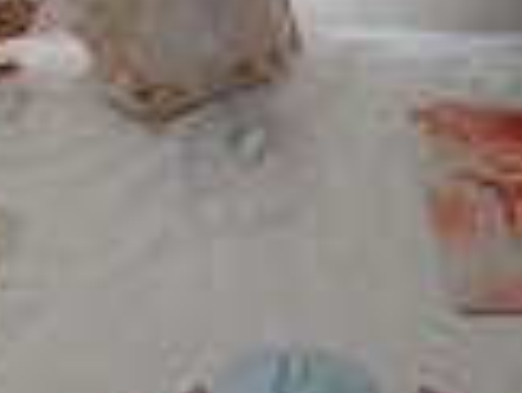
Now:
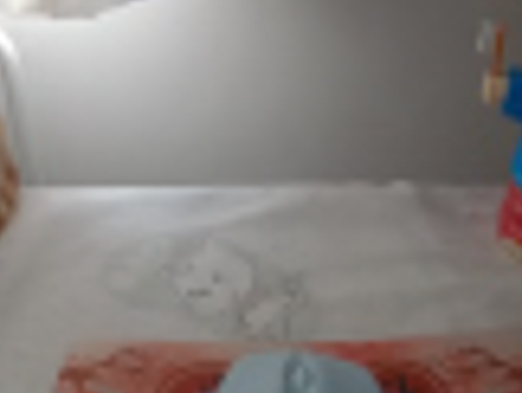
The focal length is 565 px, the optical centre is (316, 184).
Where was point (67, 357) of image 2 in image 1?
[408, 106]
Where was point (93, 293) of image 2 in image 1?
[404, 78]
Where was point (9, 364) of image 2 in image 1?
[362, 112]
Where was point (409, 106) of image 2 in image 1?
out of view
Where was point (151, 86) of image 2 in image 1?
out of view
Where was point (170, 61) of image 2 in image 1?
out of view
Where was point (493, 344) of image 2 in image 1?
out of view
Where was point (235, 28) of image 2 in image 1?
out of view
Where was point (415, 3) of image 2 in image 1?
out of view
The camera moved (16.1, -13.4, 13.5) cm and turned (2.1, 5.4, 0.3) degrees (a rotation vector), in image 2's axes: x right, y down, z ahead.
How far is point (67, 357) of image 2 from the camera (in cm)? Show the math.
Same point in image 1: (408, 106)
Lens distortion: too large to triangulate
Depth ≈ 27.2 cm
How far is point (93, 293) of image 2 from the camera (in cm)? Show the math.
Same point in image 1: (404, 78)
Lens distortion: too large to triangulate
Depth ≈ 31.5 cm
